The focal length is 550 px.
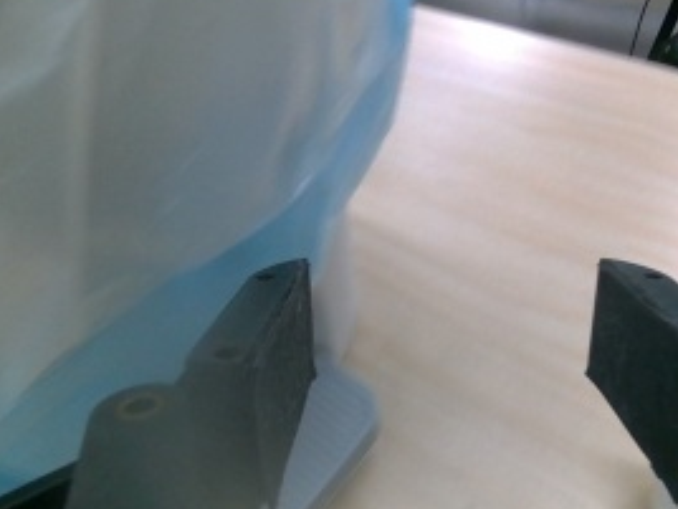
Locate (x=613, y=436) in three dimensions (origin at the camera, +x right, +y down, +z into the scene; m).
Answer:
(0.099, 0.066, 0.186)

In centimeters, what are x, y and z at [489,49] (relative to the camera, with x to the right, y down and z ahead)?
(10.6, -14.4, 37.8)

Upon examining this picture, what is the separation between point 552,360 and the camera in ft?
0.689

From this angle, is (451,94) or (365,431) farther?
(451,94)

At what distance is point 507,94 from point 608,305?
27.5cm

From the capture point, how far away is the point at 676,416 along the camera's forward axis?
0.235 feet

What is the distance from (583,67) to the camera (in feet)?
1.159

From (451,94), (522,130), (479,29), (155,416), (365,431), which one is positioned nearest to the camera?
(155,416)

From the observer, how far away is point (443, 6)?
187.1 cm

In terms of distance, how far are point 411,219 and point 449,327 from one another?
0.067 meters

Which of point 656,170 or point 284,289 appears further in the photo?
point 656,170

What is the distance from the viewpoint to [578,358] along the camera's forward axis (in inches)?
8.24

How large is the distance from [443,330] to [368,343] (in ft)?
0.105

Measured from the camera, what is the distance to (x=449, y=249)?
25.6 centimetres

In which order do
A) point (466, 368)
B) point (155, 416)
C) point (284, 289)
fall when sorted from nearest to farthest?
point (155, 416) < point (284, 289) < point (466, 368)

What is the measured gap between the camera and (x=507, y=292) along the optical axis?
23.5cm

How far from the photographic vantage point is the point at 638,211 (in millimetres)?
259

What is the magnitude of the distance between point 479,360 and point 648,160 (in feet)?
0.536

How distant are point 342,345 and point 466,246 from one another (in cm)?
7.8

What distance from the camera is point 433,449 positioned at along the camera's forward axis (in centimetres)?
19.3

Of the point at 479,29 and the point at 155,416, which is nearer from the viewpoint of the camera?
the point at 155,416

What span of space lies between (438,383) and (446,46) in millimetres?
265

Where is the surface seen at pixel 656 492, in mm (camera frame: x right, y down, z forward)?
(101, 76, 163)
